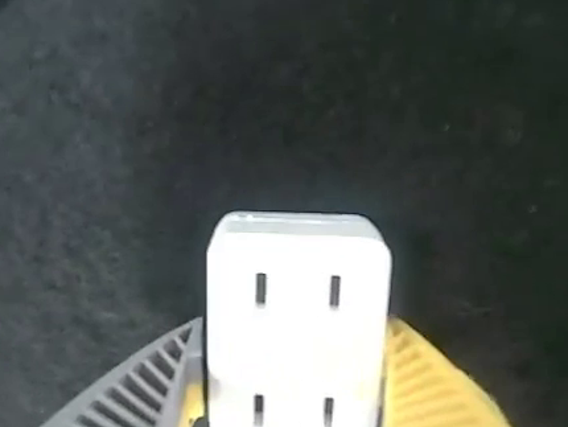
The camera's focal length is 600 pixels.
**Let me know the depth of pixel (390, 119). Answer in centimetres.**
12.5 cm

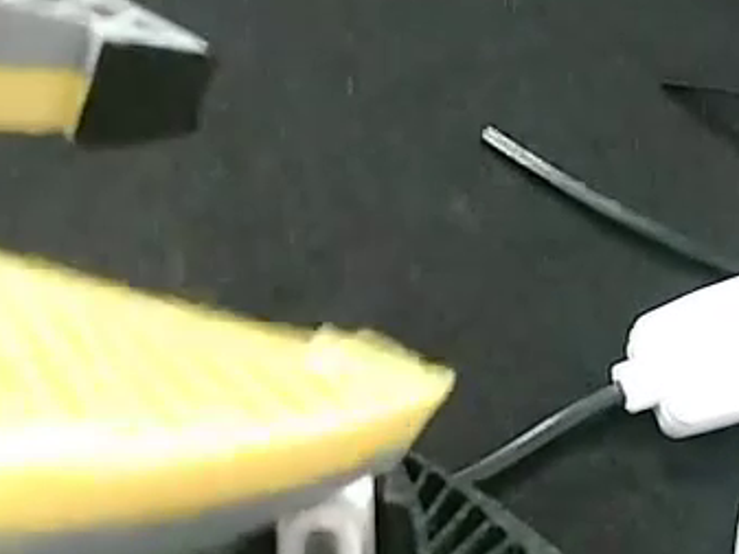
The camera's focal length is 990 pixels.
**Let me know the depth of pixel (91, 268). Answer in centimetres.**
25.8 cm

